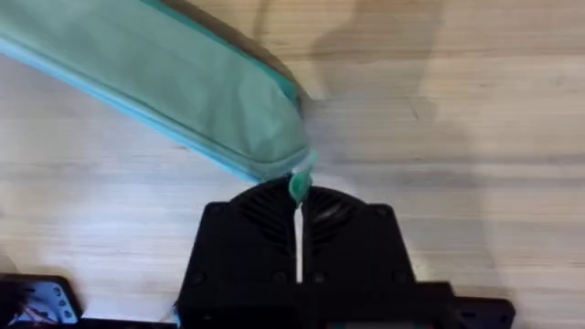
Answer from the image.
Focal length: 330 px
The range from the camera to the spot at 480,38 is 242 mm.
The distance from the camera to the spot at 111,183 is 325 mm.
The distance from the spot at 345,164 to the spot at 111,183 is 226 mm.
